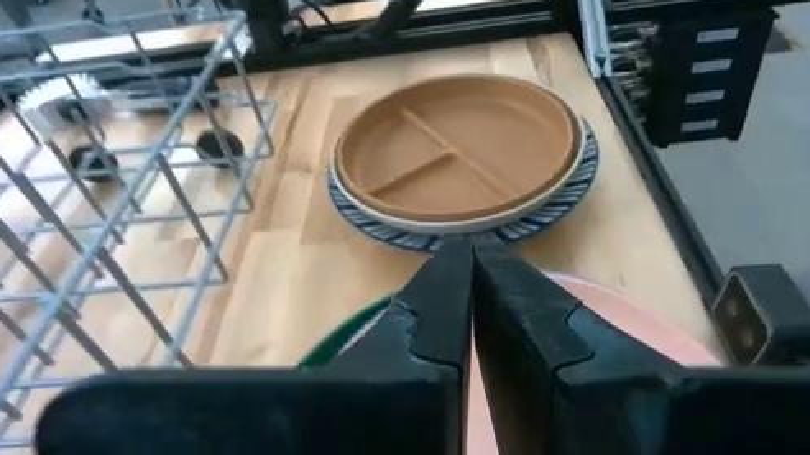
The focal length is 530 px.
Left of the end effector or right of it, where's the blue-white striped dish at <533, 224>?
Should be right.
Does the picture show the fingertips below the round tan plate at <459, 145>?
Yes.
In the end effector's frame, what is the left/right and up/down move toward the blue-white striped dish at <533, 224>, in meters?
Shift 0.06 meters right and 0.10 meters down.
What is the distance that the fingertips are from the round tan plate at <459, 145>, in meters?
Distance is 0.33 meters.
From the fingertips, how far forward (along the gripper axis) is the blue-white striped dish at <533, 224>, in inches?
9 inches in the pointing direction.
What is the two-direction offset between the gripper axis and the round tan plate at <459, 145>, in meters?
Move the gripper 0.02 meters right and 0.08 meters down.
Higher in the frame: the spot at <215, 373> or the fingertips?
The fingertips are higher in the frame.
